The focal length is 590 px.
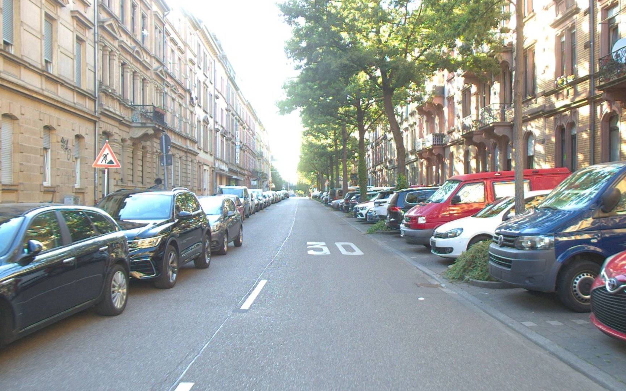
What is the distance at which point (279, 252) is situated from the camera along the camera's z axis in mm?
15699

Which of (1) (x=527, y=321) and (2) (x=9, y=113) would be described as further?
(2) (x=9, y=113)

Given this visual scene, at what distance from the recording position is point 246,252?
51.6ft

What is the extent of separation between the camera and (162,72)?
36829 millimetres

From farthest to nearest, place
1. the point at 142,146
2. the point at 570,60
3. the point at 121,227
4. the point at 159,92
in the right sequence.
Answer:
the point at 159,92 > the point at 142,146 > the point at 570,60 > the point at 121,227

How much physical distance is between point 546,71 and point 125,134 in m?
20.4

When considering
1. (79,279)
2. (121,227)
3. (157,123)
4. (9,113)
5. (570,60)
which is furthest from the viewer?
(157,123)

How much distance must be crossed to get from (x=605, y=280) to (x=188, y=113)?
42.7m

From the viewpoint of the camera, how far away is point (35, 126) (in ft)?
65.5

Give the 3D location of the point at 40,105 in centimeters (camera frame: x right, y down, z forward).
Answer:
(-939, -295, 2036)

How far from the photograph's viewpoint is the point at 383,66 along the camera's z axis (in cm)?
2199

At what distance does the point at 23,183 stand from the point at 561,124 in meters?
20.5

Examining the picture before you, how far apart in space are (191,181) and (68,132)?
25.1 meters

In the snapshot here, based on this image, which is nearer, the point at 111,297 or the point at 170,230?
the point at 111,297

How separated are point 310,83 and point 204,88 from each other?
3276cm

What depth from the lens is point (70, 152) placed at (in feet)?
75.4

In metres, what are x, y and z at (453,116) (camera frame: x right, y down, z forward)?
(10.15, -5.45, 42.08)

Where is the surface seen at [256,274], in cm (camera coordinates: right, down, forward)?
(-111, 148, 1152)

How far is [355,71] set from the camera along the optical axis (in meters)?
23.9

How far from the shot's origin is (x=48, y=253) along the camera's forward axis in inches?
247

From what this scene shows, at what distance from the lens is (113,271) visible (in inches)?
299

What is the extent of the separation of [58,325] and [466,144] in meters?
31.8

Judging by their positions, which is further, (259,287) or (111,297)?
(259,287)
